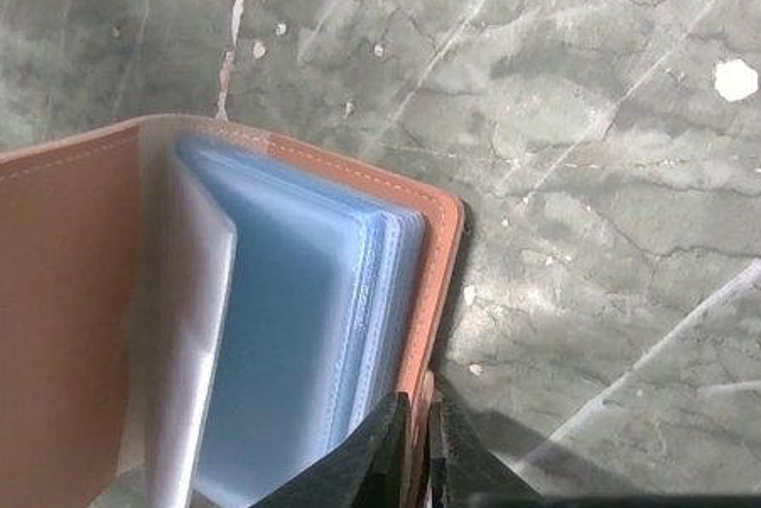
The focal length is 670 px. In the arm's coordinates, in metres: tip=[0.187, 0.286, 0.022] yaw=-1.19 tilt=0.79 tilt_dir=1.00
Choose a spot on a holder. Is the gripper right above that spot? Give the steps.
Holder: pixel (29, 318)
Spot straight below the gripper: (458, 387)
Error right in the image ≈ -0.071 m
Error up in the image ≈ 0.020 m
Image right, in the arm's axes = (cos(yaw), sin(yaw)) = (cos(-1.19), sin(-1.19)) = (0.372, -0.928)
Image up, in the arm's axes = (-sin(yaw), cos(yaw)) = (0.928, 0.372)
Move = error right × image right + error up × image up = -0.071 × (0.372, -0.928) + 0.020 × (0.928, 0.372) = (-0.008, 0.073) m
New position = tip + move = (0.187, 0.286) + (-0.008, 0.073) = (0.179, 0.359) m
Distance to move = √((-0.008)² + 0.073²) = 0.073 m
Lined up (within 0.02 m)? 0.073 ≥ 0.02, so no
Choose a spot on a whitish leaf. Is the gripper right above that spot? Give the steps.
Whitish leaf: pixel (189, 350)
Spot straight below the gripper: (458, 387)
Error right in the image ≈ -0.058 m
Error up in the image ≈ 0.007 m
Image right, in the arm's axes = (cos(yaw), sin(yaw)) = (cos(-1.19), sin(-1.19)) = (0.372, -0.928)
Image up, in the arm's axes = (-sin(yaw), cos(yaw)) = (0.928, 0.372)
Move = error right × image right + error up × image up = -0.058 × (0.372, -0.928) + 0.007 × (0.928, 0.372) = (-0.015, 0.056) m
New position = tip + move = (0.187, 0.286) + (-0.015, 0.056) = (0.172, 0.342) m
Distance to move = √((-0.015)² + 0.056²) = 0.058 m
Lined up (within 0.02 m)? 0.058 ≥ 0.02, so no
